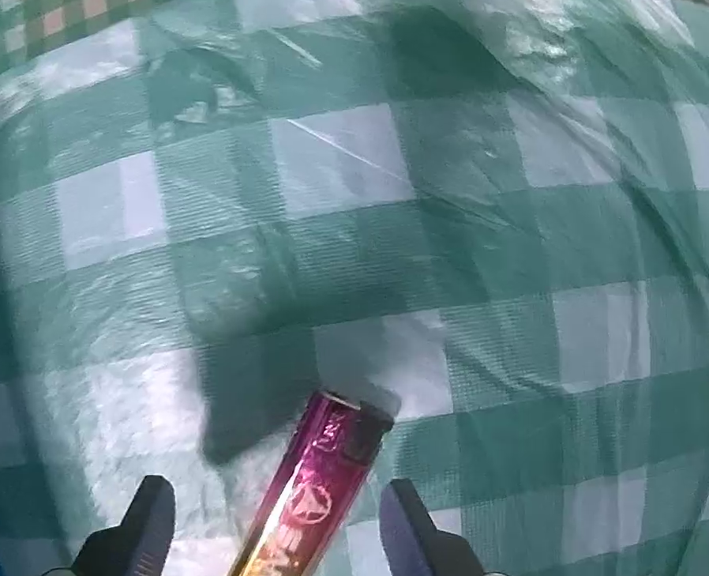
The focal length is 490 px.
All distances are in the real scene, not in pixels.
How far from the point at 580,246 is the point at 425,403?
2.55 inches

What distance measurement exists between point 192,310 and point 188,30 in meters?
0.086

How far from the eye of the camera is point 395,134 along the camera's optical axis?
0.428ft

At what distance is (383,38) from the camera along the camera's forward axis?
130mm

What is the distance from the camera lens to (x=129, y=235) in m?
0.129

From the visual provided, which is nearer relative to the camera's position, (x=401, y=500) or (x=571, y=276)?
(x=401, y=500)

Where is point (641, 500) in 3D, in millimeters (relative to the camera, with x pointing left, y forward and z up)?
(-101, 133, -65)

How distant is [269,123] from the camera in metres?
0.130

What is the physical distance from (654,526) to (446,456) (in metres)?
0.088

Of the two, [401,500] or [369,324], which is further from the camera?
[369,324]

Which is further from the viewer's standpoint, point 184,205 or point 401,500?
point 184,205

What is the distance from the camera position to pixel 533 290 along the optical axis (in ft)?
0.433

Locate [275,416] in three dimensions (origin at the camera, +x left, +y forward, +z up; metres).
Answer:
(0.022, 0.130, -0.035)

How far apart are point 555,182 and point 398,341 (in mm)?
66

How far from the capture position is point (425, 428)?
13.1cm

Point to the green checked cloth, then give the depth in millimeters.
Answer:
(530, 252), 132 millimeters

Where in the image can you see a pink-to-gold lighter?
(305, 513)

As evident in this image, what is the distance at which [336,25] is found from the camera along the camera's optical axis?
12.9 cm

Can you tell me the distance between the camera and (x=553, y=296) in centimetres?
13.2
